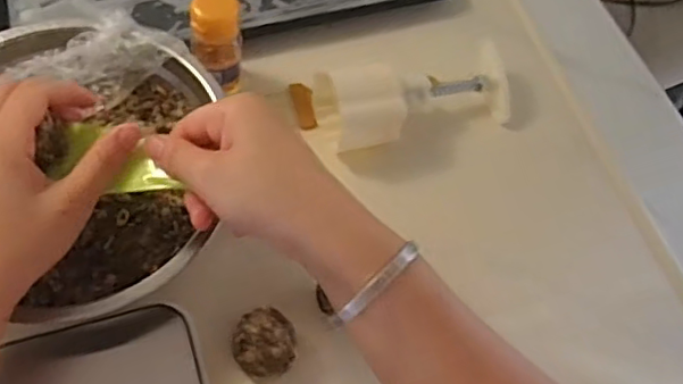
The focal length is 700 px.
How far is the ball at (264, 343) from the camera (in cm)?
43.7
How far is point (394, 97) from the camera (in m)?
0.502
